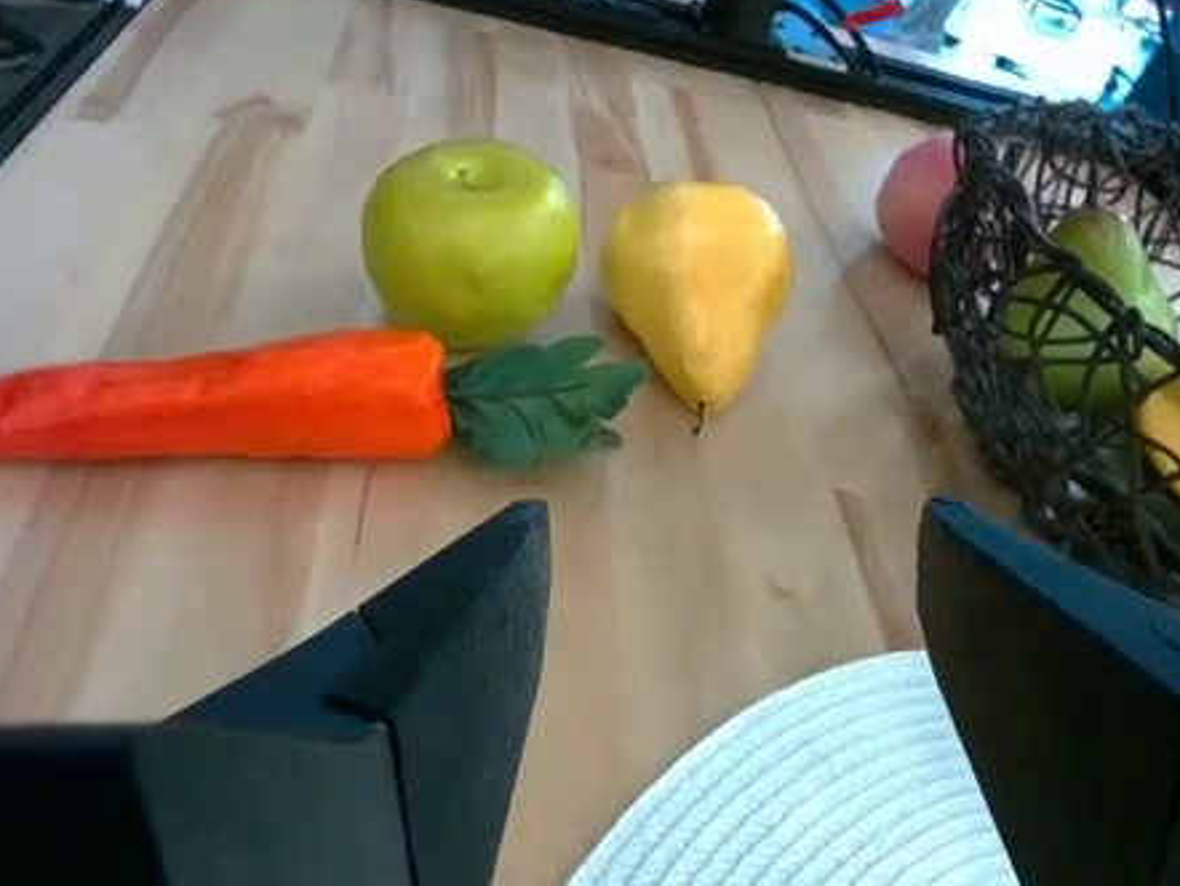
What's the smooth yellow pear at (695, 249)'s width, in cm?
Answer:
About 7.3 centimeters.
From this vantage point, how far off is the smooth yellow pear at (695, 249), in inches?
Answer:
About 13.0 inches.
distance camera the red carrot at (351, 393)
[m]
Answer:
About 0.254 meters.
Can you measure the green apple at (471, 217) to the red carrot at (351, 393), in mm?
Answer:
About 76 millimeters.
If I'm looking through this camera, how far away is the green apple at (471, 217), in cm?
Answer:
About 29.2 centimeters.
